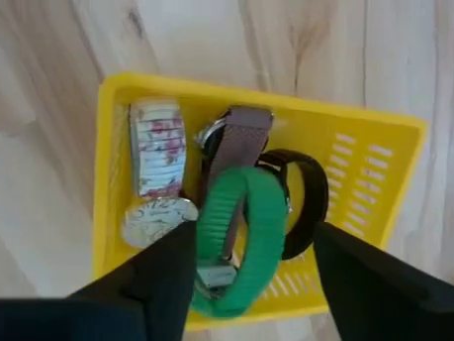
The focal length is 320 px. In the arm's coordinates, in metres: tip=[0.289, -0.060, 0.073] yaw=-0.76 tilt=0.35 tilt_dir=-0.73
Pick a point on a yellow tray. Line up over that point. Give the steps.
Yellow tray: at (365, 143)
Going straight down, the gripper lands at: (199, 171)
Offset right in the picture ≈ 0.093 m
Offset up in the picture ≈ 0.012 m
Picture right, in the arm's axes = (cos(yaw), sin(yaw)) = (cos(-0.76), sin(-0.76)) = (0.725, -0.689)
Picture up, in the arm's axes = (-sin(yaw), cos(yaw)) = (0.689, 0.725)
Move = offset right × picture right + offset up × picture up = 0.093 × (0.725, -0.689) + 0.012 × (0.689, 0.725) = (0.076, -0.055) m
Goal = tip + move = (0.289, -0.060) + (0.076, -0.055) = (0.365, -0.115) m
Distance to move = √(0.076² + (-0.055)²) = 0.094 m
Lined up before the move (within 0.02 m)? 0.094 ≥ 0.02, so no
